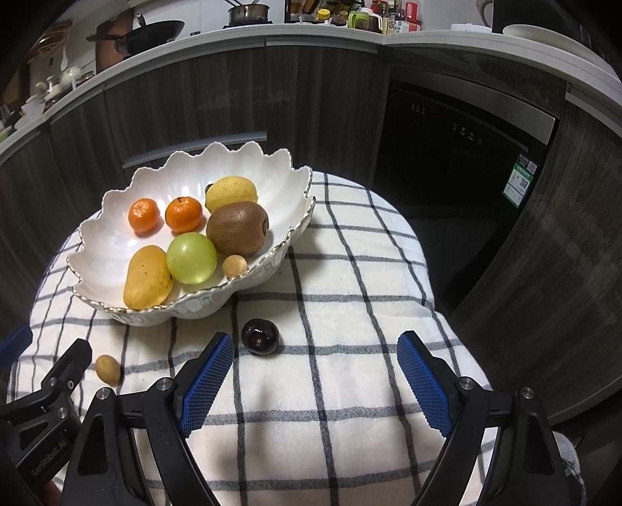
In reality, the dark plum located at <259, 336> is 29 millimetres wide.
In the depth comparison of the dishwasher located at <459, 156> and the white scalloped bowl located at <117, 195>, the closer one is the white scalloped bowl.
